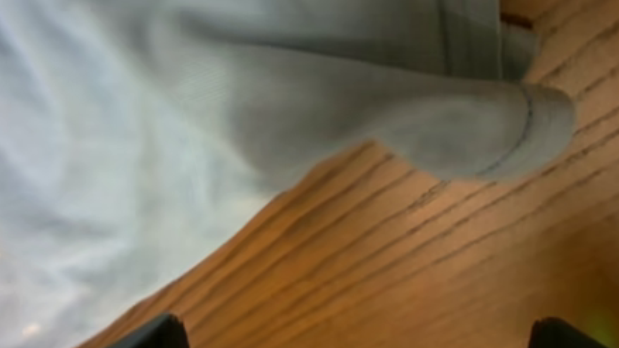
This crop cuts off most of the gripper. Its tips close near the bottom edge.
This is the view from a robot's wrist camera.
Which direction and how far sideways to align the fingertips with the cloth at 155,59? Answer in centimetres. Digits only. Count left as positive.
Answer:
6.4
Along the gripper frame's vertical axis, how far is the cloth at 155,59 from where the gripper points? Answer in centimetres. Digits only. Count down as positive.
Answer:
-4.4
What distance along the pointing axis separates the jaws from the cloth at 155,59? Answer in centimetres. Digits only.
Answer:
7.3
